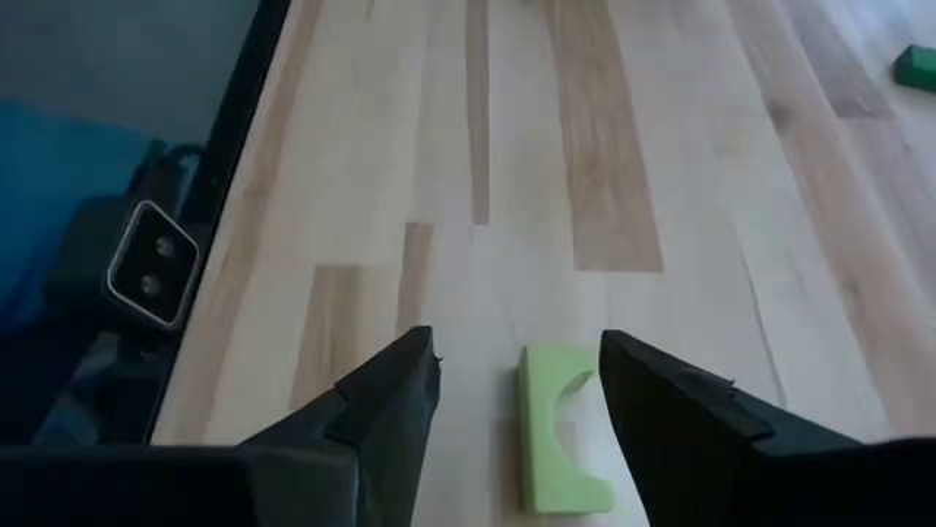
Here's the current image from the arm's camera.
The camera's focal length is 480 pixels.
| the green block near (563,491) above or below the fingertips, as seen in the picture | Below. |
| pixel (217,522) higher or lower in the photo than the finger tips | Lower. |
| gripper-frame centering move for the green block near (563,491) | Right 0.8 inches; down 2.9 inches. |
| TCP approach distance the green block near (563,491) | 1.2 inches. |
